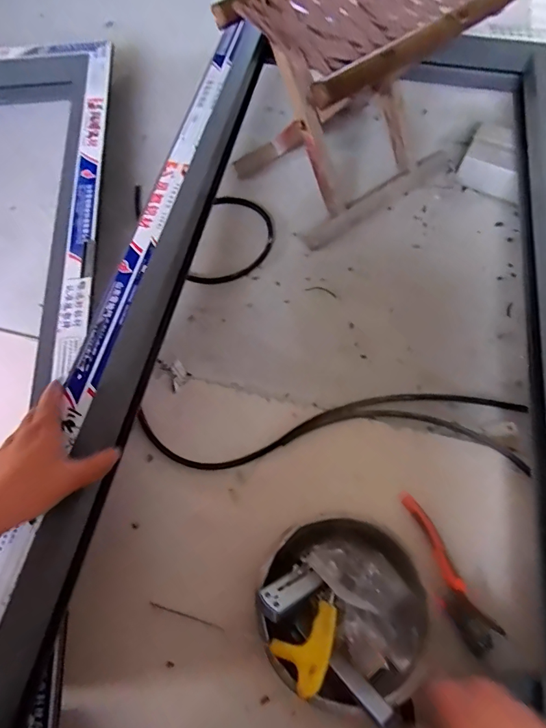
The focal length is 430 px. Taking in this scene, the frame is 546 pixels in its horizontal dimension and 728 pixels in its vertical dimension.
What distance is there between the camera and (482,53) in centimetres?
76.8

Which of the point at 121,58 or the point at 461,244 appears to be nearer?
the point at 461,244

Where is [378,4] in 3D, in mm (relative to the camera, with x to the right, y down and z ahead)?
(133, -456, 578)

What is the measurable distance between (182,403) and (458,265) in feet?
1.62

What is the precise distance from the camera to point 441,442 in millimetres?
577

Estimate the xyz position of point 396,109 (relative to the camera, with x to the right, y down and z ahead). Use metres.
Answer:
(0.196, -0.408, 0.724)

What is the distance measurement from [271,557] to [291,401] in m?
0.22

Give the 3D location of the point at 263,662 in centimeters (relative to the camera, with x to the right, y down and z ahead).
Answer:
(-1.1, 32.7, 45.2)

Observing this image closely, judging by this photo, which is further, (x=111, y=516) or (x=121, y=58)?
(x=121, y=58)

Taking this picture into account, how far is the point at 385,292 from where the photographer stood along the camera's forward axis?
2.255 ft

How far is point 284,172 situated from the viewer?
793 millimetres

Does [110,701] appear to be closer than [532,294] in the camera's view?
Yes

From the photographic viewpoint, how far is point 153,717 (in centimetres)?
43.2

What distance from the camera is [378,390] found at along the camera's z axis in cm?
61.9

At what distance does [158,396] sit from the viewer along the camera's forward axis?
1.940ft

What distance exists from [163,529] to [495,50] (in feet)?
3.04

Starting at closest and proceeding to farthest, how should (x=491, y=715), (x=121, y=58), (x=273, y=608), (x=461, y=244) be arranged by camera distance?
(x=491, y=715) → (x=273, y=608) → (x=461, y=244) → (x=121, y=58)

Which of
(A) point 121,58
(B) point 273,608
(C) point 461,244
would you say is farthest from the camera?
(A) point 121,58

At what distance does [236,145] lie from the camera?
89.4 centimetres

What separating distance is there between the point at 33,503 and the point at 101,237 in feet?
1.45

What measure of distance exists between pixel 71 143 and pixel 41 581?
26.58 inches

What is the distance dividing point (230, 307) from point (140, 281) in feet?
0.61

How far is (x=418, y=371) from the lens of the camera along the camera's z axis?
24.92 inches
